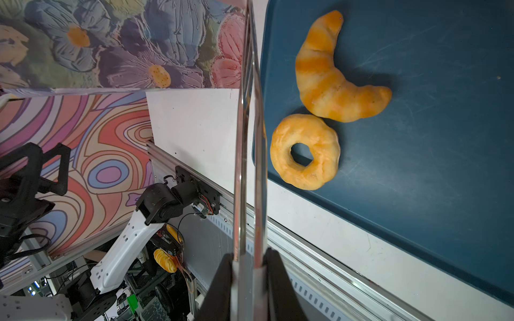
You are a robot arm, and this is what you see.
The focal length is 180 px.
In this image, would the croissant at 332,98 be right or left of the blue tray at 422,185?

left

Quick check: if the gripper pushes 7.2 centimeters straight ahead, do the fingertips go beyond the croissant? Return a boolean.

False

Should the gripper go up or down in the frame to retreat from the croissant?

down

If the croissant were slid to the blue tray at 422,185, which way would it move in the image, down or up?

down

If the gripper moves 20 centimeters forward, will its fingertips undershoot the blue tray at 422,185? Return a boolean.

False

